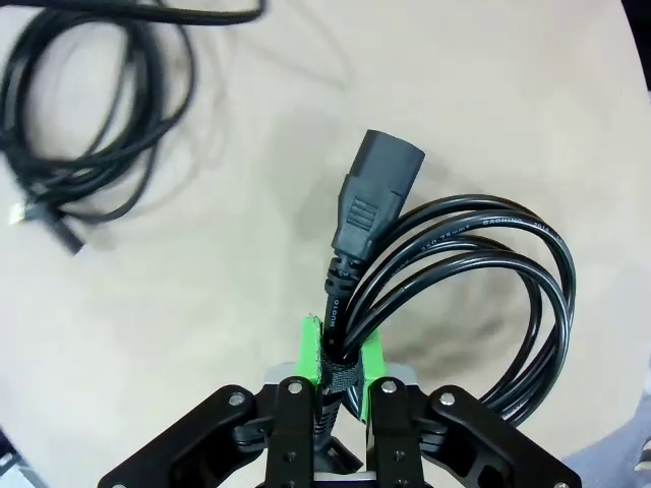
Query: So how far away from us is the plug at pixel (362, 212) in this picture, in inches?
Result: 4.9 in
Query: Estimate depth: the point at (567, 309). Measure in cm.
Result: 13.2 cm
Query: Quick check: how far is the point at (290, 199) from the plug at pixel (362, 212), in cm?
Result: 5.5 cm
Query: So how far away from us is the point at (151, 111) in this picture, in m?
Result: 0.151 m
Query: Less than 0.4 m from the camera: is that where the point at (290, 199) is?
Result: Yes
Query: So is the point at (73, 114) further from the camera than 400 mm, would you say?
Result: No
